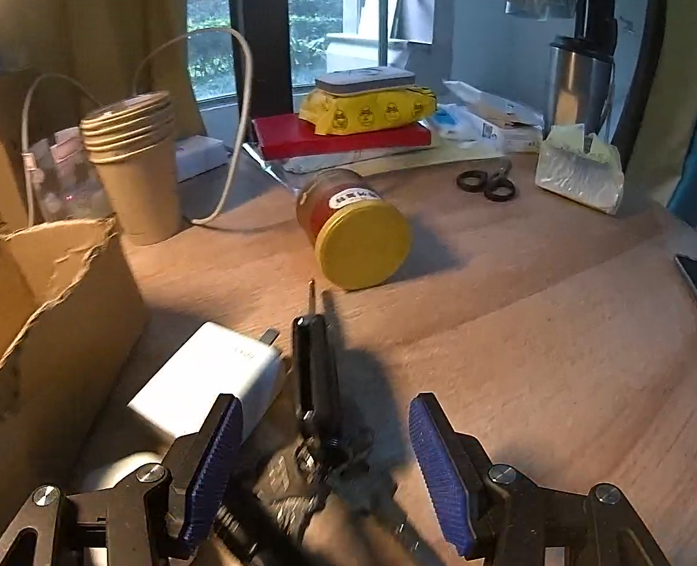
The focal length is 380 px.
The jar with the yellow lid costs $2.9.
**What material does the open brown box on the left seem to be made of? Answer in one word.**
Cardboard

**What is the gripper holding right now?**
The gripper is open and doesn't appear to be holding anything.

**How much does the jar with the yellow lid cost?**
The jar with the yellow lid costs $2.9.

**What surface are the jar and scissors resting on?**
A brown wooden table

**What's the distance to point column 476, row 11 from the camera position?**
It's 1.677m away.

